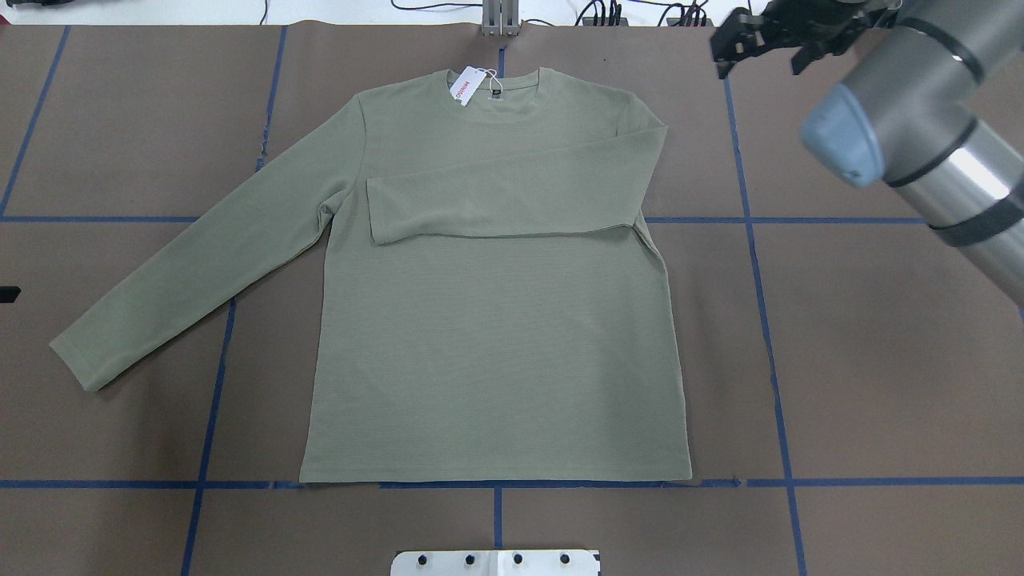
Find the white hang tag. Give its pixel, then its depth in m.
(469, 82), 0.984 m
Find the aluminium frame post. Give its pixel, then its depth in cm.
(501, 18), 99.0 cm
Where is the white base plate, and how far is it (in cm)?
(448, 562), 70.9 cm
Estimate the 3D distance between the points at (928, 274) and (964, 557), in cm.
40.2
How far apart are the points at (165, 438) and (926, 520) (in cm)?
103.6
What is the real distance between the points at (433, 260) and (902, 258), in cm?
74.0
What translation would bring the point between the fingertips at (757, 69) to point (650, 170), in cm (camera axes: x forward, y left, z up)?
24.8, 6.8, -7.0
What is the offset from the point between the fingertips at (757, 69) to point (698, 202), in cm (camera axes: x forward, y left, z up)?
24.3, -1.0, -12.2
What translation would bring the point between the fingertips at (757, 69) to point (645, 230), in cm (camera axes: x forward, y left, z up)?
21.6, 8.4, -17.1
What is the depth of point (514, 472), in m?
0.76
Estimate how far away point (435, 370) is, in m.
0.81
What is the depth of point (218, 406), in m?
0.79
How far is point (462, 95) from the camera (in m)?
0.98
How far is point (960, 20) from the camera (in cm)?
39.4
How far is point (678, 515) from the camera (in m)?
0.74
